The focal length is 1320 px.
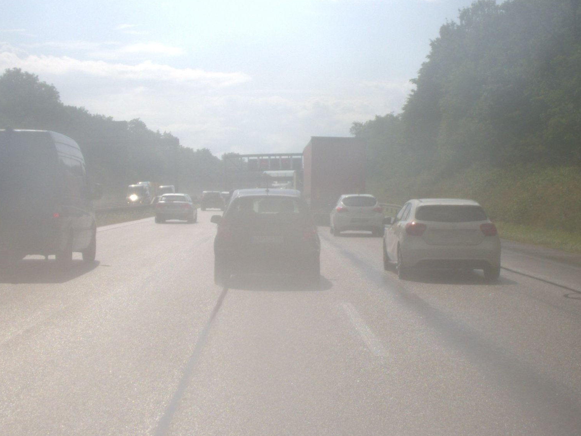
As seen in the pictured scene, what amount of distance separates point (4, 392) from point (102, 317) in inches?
228

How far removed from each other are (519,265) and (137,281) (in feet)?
30.3

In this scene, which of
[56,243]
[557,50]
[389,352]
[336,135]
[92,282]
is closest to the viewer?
[389,352]

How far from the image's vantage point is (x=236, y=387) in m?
10.6

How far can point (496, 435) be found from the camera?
27.8ft

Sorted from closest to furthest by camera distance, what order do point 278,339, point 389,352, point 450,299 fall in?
point 389,352
point 278,339
point 450,299

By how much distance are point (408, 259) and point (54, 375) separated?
13297mm

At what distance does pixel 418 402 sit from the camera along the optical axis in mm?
9930

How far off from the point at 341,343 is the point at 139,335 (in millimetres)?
2222

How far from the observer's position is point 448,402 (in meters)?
9.70

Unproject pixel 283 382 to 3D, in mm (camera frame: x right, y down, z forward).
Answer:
(-61, 1320, 10739)

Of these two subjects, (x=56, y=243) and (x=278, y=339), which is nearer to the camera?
(x=278, y=339)

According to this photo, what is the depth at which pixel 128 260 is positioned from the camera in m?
28.3

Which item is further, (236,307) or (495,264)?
(495,264)

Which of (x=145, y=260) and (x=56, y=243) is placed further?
(x=145, y=260)

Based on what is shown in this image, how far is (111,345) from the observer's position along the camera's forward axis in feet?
42.9

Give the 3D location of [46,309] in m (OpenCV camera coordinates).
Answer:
(-3.12, 1.16, 16.89)

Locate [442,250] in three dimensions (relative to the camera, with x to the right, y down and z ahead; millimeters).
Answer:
(2558, 535, 22338)

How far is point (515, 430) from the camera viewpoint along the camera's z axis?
860cm

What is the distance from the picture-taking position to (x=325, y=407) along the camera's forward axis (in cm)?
948

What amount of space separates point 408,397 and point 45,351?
4.01m

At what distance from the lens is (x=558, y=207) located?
5479 cm

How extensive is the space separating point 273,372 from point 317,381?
0.45 meters
